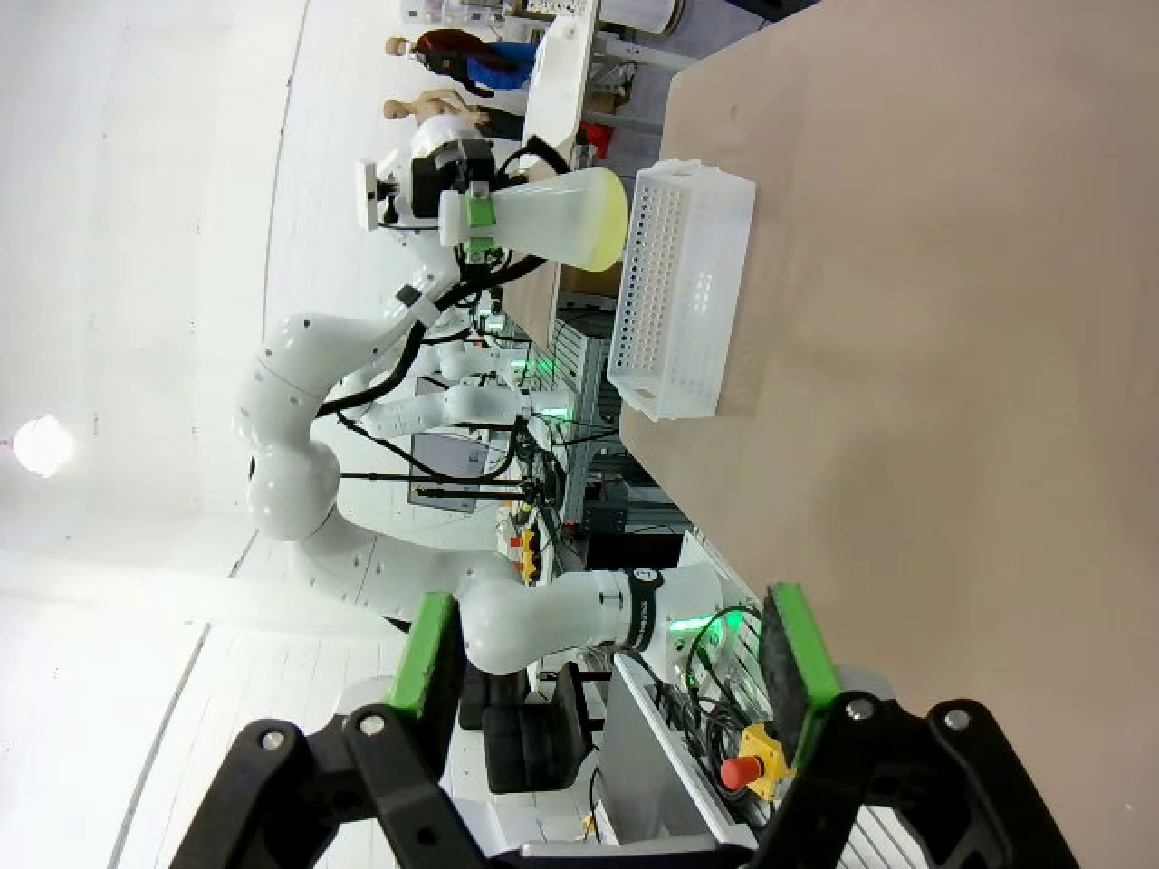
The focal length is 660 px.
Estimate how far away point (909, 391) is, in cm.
42.9
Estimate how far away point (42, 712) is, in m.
2.072
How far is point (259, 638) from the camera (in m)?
3.057
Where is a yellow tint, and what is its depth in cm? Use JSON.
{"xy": [605, 219], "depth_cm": 60.7}
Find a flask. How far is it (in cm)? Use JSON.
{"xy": [553, 219], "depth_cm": 60.3}
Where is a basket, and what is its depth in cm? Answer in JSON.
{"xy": [680, 290], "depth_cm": 67.0}
